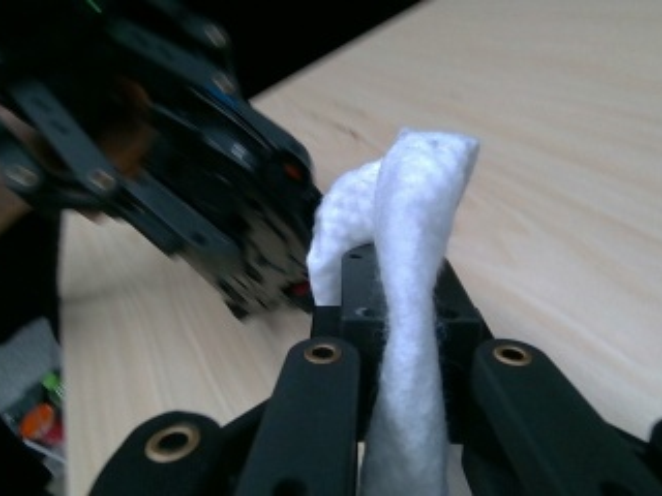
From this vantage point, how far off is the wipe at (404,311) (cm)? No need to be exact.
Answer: 8
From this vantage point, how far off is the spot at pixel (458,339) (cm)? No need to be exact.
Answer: 8
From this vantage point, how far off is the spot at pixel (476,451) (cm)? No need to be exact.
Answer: 7
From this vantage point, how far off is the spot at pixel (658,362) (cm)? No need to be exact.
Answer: 16
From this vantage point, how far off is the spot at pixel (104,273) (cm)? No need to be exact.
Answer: 35
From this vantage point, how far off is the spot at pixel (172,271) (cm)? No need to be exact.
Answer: 32
